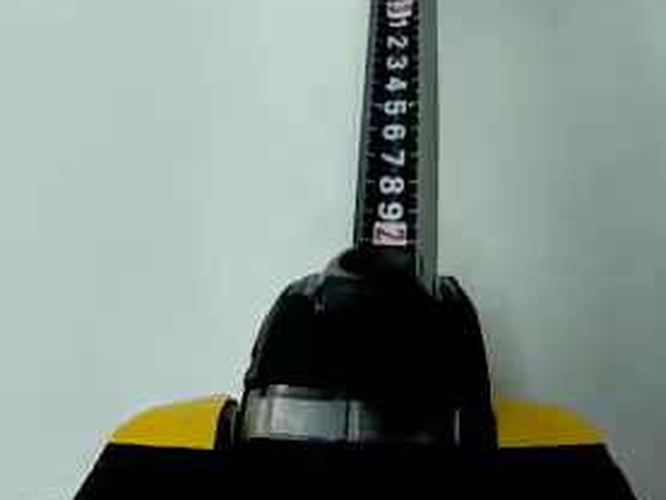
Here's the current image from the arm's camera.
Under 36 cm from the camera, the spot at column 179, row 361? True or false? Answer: true
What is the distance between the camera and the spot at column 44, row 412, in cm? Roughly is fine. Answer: It's about 17 cm away.
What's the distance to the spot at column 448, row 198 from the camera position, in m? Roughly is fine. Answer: Somewhere near 0.18 m.
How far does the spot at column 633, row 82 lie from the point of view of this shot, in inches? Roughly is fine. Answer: About 7 in.
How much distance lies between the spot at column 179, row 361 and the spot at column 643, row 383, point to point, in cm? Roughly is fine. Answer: 16 cm
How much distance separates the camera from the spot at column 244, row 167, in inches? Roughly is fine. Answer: The depth is 7 in.
